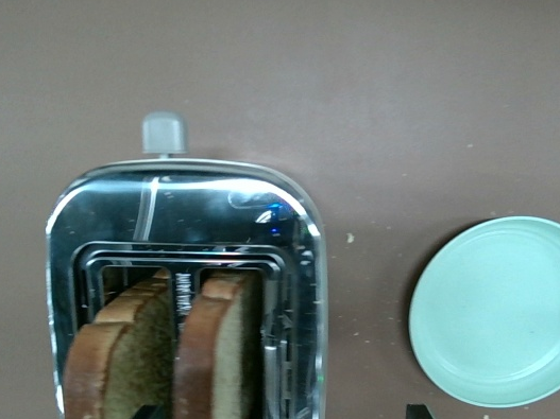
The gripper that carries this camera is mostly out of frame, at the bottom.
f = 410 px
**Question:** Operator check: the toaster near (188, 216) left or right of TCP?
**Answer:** left

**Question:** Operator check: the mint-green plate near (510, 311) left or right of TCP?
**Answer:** right

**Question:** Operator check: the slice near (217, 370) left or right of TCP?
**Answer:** left

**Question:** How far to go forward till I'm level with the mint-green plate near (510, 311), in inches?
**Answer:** 10.2

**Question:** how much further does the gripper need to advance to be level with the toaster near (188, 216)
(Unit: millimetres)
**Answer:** 57

